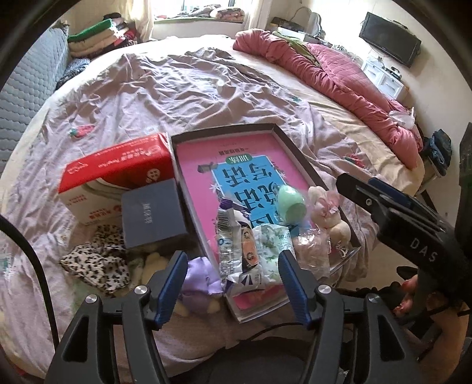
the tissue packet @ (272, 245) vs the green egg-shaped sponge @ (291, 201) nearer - The tissue packet.
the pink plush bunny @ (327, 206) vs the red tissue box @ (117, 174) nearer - The red tissue box.
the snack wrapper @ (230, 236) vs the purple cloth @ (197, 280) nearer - The purple cloth.
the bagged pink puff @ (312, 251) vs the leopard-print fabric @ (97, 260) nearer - The leopard-print fabric.
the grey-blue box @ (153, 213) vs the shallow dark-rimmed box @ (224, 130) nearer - The grey-blue box.
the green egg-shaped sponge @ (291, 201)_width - 4.3 centimetres.
